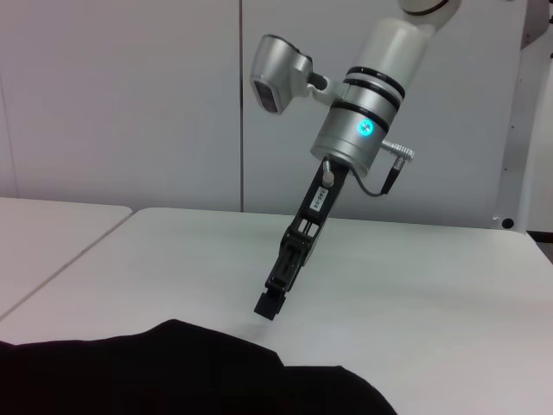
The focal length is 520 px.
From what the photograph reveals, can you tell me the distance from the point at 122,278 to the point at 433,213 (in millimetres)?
472

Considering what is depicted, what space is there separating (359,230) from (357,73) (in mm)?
342

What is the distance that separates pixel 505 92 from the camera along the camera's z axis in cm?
74.0

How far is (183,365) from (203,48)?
491 millimetres

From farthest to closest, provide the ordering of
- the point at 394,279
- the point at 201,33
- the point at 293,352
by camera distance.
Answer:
the point at 201,33 → the point at 394,279 → the point at 293,352

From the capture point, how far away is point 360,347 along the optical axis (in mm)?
479

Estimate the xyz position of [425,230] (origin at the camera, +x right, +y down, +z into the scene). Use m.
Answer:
(0.224, 0.029, 0.764)

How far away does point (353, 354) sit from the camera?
467 mm

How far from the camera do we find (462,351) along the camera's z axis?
475mm

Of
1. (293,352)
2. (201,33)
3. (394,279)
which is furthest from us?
(201,33)

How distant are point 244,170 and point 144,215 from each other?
166 mm

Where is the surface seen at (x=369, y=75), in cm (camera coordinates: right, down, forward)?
(8.3, -11.4, 44.5)

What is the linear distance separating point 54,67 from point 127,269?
37.1 centimetres

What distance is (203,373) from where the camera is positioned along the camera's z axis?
425 millimetres

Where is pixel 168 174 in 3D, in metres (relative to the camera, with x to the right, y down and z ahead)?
(-0.163, -0.058, 0.838)

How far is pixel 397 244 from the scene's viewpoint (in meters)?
0.712

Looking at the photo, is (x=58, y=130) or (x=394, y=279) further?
(x=58, y=130)

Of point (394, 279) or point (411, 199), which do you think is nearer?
point (394, 279)

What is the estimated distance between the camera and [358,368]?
0.447 m

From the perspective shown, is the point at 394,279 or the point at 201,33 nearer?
the point at 394,279

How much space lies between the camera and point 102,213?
2.618 feet

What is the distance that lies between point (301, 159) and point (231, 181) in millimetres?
118

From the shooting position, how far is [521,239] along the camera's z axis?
0.732m
